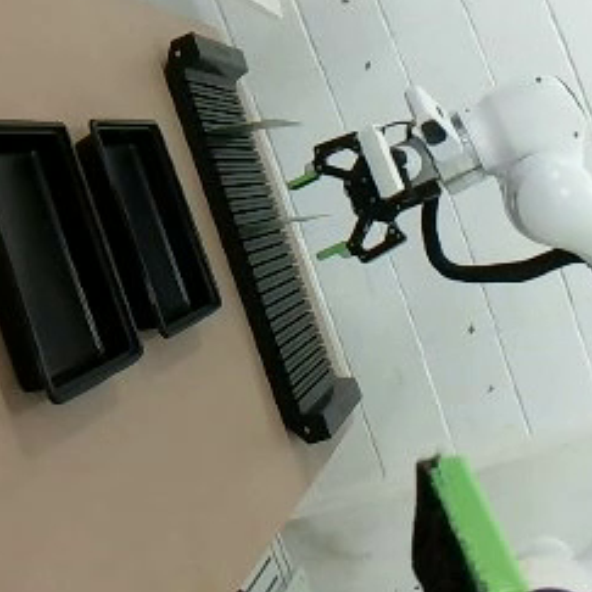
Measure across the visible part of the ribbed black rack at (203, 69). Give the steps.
True span ~ 47.7 cm
Edge pixels: (193, 36), (330, 434)
Span in pixels = sqrt((330 - 193)**2 + (434 - 36)**2) = 421 px
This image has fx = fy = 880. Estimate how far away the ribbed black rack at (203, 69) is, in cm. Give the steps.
Distance = focal length * true span / span in pixels = 880 * 47.7 / 421 = 99.7 cm
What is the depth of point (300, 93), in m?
2.189
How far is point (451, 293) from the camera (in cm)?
207.9
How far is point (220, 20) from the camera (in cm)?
225.8
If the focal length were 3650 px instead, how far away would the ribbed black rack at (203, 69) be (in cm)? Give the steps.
Distance = focal length * true span / span in pixels = 3650 * 47.7 / 421 = 413.6 cm
